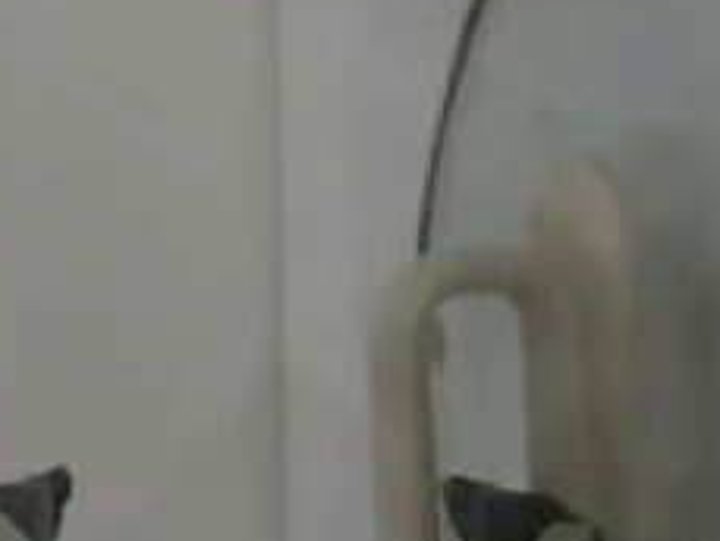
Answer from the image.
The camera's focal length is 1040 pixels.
**Question:** I want the one farther from the camera, point column 20, row 212 or point column 394, row 237. Format: JSON
**Answer:** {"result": "point column 20, row 212"}

**Question:** Is point column 237, row 366 nearer to the point the photo was taken from than point column 646, row 319? Format: JSON
**Answer:** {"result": false}

**Question:** For this image, determine the depth of point column 26, row 322. (in millimetres) Format: JSON
**Answer:** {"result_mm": 490}

**Question:** Checking: how far is point column 130, row 410 from my camera right now? (in millimetres) Format: JSON
**Answer:** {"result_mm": 508}

**Question:** For this image, determine the depth of point column 83, row 184. (in millimetres) Format: JSON
**Answer:** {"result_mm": 490}

